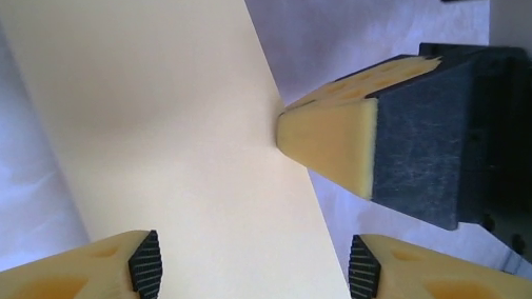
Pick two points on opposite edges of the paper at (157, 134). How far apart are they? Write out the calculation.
Actual size ≈ 8.4 cm
Opposite edges: (61, 169), (277, 91)
Apparent size = √((277 − 61)² + (169 − 91)²) = 230 px
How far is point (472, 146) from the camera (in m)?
0.140
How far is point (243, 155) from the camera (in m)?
0.153
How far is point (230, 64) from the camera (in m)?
0.152
